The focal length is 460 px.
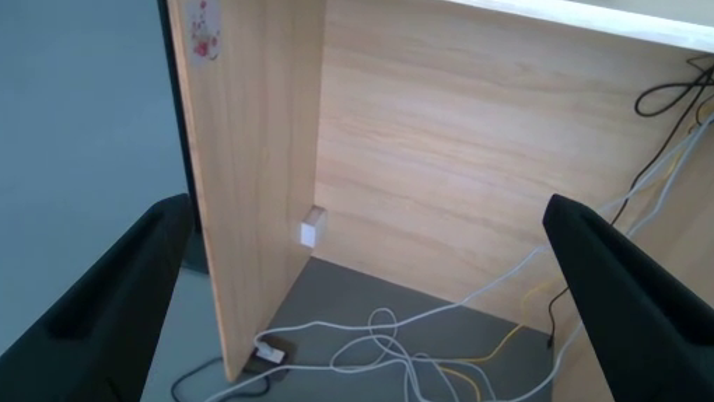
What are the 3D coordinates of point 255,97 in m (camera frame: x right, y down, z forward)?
(-0.177, -0.182, 0.823)

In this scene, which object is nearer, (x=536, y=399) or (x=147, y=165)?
(x=536, y=399)

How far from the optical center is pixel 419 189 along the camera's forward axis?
47.08 inches

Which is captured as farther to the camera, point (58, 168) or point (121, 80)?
point (121, 80)

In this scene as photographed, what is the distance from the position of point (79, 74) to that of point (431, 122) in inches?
76.37

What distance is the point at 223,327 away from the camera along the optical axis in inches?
38.65

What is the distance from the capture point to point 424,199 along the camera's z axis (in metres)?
1.21

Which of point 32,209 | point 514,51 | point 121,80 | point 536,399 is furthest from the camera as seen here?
point 121,80

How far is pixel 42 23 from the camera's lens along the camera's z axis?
2585 millimetres

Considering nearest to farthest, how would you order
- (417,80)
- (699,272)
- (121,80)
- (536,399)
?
(699,272) < (417,80) < (536,399) < (121,80)

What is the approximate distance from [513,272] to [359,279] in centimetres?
44.4

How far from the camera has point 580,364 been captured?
109.5 centimetres

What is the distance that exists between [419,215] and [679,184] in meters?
0.56

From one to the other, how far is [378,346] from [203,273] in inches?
22.20

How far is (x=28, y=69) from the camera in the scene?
88.18 inches

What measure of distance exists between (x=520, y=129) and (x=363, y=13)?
414mm

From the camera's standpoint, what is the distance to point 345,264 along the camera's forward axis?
4.745ft

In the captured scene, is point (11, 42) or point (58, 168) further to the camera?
point (11, 42)

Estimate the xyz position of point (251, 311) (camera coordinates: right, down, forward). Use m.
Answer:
(-0.254, 0.268, 1.107)

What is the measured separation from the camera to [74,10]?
8.893ft

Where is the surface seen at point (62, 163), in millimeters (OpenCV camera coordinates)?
(-1137, -146, 1763)

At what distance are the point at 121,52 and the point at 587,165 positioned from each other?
229.6 centimetres

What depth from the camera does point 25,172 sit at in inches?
67.34
